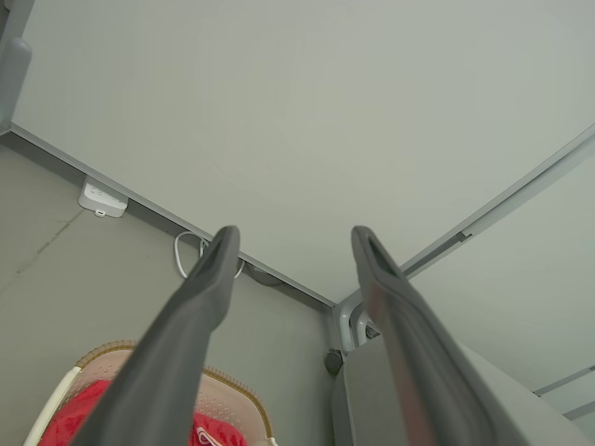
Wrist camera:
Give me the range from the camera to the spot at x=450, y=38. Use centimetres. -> 51.8 centimetres
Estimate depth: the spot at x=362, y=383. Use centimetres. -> 64.7 centimetres
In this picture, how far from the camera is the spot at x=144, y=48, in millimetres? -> 514 millimetres
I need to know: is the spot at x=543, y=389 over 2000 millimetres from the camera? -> nope
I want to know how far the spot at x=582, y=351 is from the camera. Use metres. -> 1.198 metres
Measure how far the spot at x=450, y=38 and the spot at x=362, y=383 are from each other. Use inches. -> 27.6 inches
